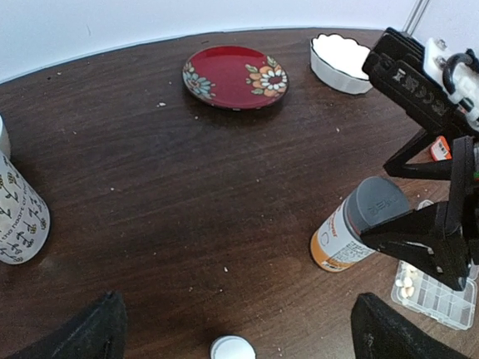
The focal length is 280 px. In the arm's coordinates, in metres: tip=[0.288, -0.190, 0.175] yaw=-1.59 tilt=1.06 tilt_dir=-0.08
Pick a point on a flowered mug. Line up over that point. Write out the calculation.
Flowered mug: pixel (1, 202)
Where the gripper would land: (220, 332)
Gap right in the image ≈ -0.187 m
Gap up in the image ≈ 0.063 m
Image right, in the arm's axes = (cos(yaw), sin(yaw)) = (cos(-1.59), sin(-1.59)) = (-0.019, -1.000)
Image up, in the arm's axes = (-sin(yaw), cos(yaw)) = (1.000, -0.019)
Move = gap right × image right + gap up × image up = -0.187 × (-0.019, -1.000) + 0.063 × (1.000, -0.019) = (0.067, 0.186) m
Target = tip + move = (0.288, -0.190) + (0.067, 0.186) = (0.355, -0.004) m
Distance to move = √(0.067² + 0.186²) = 0.198 m
Lined up already (within 0.02 m)? 0.198 ≥ 0.02, so no
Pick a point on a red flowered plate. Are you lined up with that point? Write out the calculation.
Red flowered plate: pixel (235, 76)
Where the gripper would land: (220, 332)
Gap right in the image ≈ 0.007 m
Gap up in the image ≈ 0.344 m
Image right, in the arm's axes = (cos(yaw), sin(yaw)) = (cos(-1.59), sin(-1.59)) = (-0.019, -1.000)
Image up, in the arm's axes = (-sin(yaw), cos(yaw)) = (1.000, -0.019)
Move = gap right × image right + gap up × image up = 0.007 × (-0.019, -1.000) + 0.344 × (1.000, -0.019) = (0.344, -0.014) m
Target = tip + move = (0.288, -0.190) + (0.344, -0.014) = (0.632, -0.204) m
Distance to move = √(0.344² + (-0.014)²) = 0.344 m
Lined up (within 0.02 m)? 0.344 ≥ 0.02, so no
